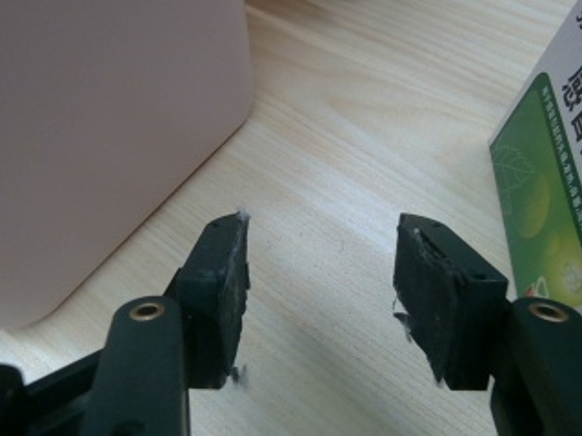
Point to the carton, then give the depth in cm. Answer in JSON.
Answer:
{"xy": [573, 182], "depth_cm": 11.8}

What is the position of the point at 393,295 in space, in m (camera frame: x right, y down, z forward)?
(0.039, 0.029, 0.149)

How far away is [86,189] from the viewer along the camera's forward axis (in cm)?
12.9

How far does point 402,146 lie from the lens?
7.12 inches

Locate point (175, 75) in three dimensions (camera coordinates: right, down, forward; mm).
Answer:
(-40, -49, 135)

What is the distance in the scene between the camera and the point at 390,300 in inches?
5.84

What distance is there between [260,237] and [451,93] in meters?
0.120

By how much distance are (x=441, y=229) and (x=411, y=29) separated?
0.168m

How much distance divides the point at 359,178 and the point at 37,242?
123 millimetres

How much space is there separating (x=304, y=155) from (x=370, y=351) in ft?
0.290

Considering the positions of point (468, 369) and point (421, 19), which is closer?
point (468, 369)

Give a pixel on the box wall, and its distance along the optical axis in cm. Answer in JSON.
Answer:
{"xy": [57, 137], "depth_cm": 11.0}

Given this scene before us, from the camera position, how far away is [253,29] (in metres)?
0.221

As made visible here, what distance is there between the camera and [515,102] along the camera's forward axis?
15.6 centimetres

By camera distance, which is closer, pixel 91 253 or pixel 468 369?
pixel 468 369

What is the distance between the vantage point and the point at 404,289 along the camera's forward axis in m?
0.098

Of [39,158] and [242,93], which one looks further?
[242,93]

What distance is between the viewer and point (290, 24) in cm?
22.2

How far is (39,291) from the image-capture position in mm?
136
